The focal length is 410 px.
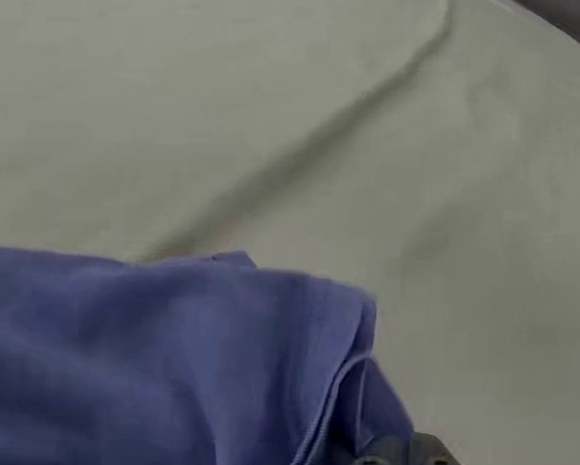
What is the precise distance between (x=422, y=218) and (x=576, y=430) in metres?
0.14

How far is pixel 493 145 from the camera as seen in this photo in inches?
11.49

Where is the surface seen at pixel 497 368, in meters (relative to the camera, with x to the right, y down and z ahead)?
(0.090, 0.061, 0.158)

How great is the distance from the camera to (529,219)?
23.0cm

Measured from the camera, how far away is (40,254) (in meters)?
0.17

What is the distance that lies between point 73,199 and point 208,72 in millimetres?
165

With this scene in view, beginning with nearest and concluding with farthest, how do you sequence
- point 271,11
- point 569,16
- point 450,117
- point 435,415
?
point 435,415 → point 450,117 → point 271,11 → point 569,16

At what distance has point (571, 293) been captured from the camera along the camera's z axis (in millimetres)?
190

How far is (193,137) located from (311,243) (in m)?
0.11

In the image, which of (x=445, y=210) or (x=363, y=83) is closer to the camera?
(x=445, y=210)

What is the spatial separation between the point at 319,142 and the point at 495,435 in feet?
0.65

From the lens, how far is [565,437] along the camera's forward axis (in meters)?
0.13

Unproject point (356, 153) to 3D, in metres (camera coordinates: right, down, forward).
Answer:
(0.041, -0.051, 0.257)

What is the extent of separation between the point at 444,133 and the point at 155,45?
27.3 centimetres

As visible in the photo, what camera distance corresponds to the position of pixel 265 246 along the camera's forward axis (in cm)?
19.6

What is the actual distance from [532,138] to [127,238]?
1.071 feet

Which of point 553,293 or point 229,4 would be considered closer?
point 553,293

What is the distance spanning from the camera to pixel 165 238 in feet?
0.63

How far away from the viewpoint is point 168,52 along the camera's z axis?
345 mm

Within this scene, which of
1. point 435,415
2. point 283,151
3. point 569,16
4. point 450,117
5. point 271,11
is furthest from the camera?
point 569,16

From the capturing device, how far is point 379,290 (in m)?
0.18

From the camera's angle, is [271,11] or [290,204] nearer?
[290,204]

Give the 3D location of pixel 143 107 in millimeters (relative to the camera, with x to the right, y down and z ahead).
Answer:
(-106, -86, 275)
